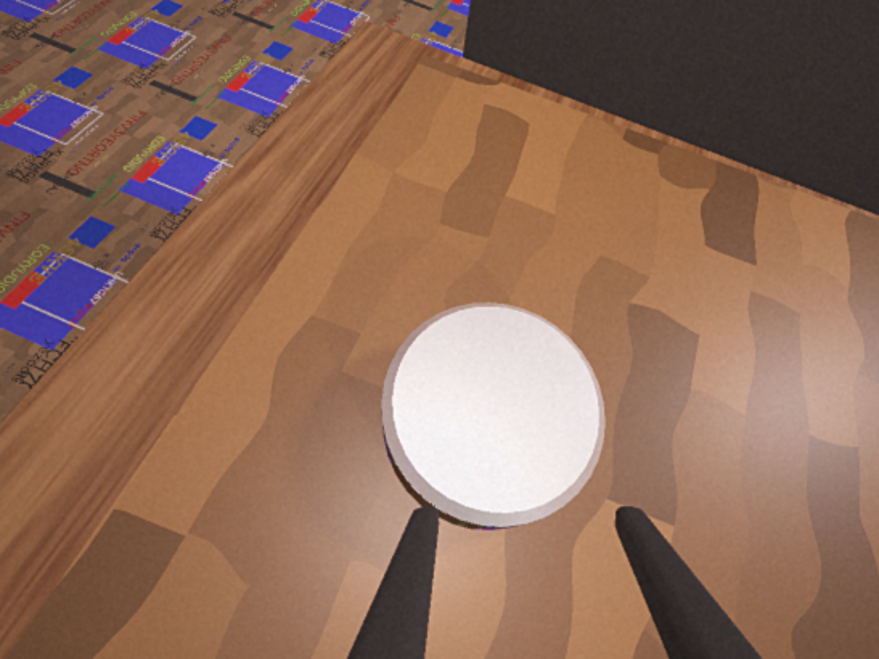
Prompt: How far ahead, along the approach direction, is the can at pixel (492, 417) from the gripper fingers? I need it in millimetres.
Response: 73 mm

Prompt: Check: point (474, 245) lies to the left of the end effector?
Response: Yes

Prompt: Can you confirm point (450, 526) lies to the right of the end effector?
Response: No

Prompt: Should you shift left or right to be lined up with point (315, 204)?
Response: Left

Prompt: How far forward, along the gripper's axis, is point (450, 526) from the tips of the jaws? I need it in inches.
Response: 3.0 in

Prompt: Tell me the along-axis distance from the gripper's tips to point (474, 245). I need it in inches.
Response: 6.5 in

